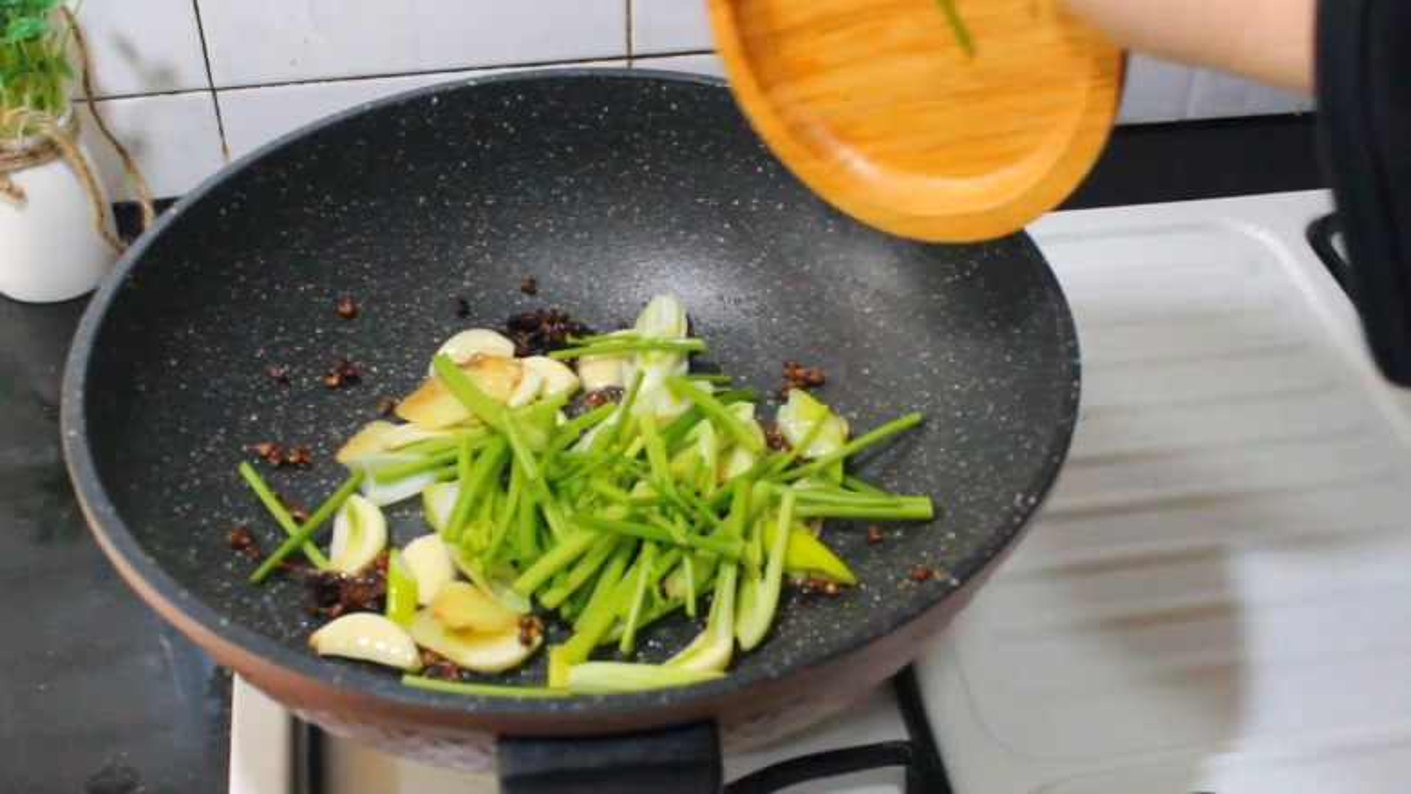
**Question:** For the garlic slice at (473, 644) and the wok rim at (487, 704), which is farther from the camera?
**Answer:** garlic slice

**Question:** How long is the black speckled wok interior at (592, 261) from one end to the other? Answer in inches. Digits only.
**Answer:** 13.4

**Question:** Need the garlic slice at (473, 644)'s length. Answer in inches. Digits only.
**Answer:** 1.5

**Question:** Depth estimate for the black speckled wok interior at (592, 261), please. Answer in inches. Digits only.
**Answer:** 27.6

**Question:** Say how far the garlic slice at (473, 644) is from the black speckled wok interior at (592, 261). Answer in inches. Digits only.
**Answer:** 6.8

